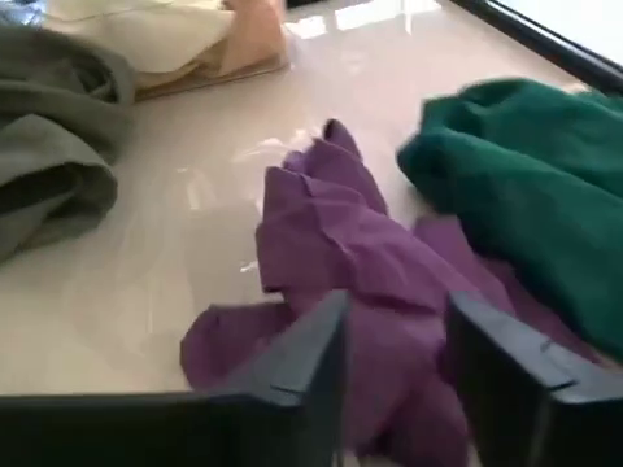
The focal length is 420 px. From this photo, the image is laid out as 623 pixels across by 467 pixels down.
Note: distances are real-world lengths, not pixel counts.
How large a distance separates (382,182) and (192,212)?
0.139 metres

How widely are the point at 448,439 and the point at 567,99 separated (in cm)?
21.2

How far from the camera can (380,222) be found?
0.626 ft

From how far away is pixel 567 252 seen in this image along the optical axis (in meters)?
0.194

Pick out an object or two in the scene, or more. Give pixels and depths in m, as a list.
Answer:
- crumpled purple cloth towel (342, 280): 0.174 m

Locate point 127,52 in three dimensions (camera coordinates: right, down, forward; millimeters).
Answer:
(-163, -163, 399)

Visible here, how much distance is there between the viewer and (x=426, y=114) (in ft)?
0.982

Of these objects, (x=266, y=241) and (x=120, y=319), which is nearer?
(x=266, y=241)

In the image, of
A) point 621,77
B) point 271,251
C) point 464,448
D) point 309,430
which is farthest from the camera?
point 621,77

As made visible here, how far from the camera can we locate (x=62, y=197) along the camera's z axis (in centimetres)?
30.2

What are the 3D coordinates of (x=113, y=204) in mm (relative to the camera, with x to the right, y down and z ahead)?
(-140, -21, 320)

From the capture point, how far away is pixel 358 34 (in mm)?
489

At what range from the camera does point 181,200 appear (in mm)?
328

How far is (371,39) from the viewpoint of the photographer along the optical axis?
0.473m

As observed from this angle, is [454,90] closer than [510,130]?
No

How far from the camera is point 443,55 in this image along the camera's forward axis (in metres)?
0.425

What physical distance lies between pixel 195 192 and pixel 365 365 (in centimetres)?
22.2

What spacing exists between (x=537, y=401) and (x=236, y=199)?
27.9 centimetres
